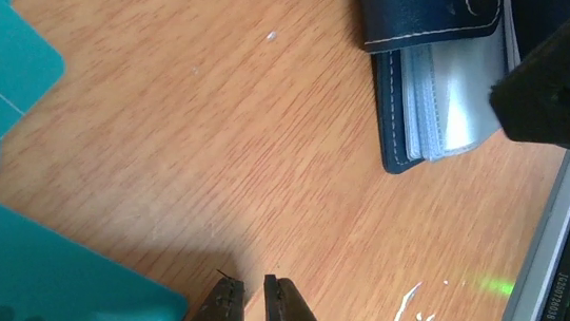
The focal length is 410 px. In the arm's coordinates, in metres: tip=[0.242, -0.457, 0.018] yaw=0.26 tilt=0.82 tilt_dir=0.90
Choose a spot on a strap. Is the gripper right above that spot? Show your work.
Strap: at (427, 2)
Where the gripper would land: (238, 294)
Error right in the picture ≈ 0.046 m
Error up in the picture ≈ 0.076 m
Picture right, in the arm's axes = (cos(yaw), sin(yaw)) = (cos(0.26), sin(0.26)) = (0.966, 0.257)
Picture up, in the arm's axes = (-sin(yaw), cos(yaw)) = (-0.257, 0.966)
Move = error right × picture right + error up × picture up = 0.046 × (0.966, 0.257) + 0.076 × (-0.257, 0.966) = (0.025, 0.085) m
Target = tip + move = (0.242, -0.457) + (0.025, 0.085) = (0.267, -0.372) m
Length of the move = √(0.025² + 0.085²) = 0.089 m
Lined up (within 0.02 m)? 0.089 ≥ 0.02, so no
